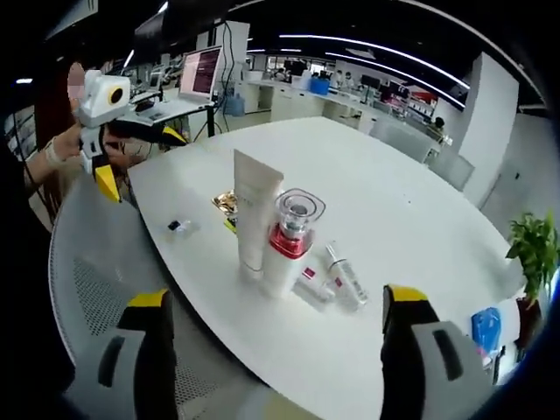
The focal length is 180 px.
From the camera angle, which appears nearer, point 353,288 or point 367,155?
point 353,288

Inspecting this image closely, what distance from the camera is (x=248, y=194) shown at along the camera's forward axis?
0.17 metres

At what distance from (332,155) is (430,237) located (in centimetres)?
43.5

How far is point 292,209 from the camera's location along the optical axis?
0.496ft

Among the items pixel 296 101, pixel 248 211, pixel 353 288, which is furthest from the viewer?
pixel 296 101

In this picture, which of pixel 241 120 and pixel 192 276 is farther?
pixel 241 120

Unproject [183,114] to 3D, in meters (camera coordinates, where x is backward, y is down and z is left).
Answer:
(-0.517, -0.332, 0.329)

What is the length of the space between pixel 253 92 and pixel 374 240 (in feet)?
12.69

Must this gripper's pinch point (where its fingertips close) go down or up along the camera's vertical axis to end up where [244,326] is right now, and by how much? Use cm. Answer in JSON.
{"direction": "down", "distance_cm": 10.2}

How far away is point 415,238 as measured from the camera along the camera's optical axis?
0.36 m

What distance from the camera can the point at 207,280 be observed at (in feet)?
0.82

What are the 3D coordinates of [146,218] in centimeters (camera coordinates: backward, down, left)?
(-31.9, 1.8, 27.9)

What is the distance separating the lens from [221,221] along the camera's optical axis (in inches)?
13.51

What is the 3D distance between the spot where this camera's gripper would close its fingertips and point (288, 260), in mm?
43

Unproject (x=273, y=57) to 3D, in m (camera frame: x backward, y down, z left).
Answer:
(-4.227, -4.684, 0.146)

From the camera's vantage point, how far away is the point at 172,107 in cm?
55.8

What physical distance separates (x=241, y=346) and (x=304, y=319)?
95 mm

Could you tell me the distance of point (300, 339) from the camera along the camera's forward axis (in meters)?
0.20

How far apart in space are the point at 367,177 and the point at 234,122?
3013 millimetres

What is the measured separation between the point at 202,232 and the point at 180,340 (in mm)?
197

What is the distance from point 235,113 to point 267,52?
304.6 cm

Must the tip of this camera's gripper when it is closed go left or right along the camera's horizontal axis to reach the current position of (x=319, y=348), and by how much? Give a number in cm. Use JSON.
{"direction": "right", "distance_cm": 4.5}

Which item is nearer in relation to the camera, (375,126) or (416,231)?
(416,231)

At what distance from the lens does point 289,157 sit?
0.57 m

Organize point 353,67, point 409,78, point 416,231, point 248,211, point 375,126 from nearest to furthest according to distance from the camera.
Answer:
point 248,211 → point 416,231 → point 375,126 → point 409,78 → point 353,67

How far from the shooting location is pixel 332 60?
395.8 cm

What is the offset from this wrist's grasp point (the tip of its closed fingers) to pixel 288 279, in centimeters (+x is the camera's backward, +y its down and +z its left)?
(-7.5, 2.5, 0.0)
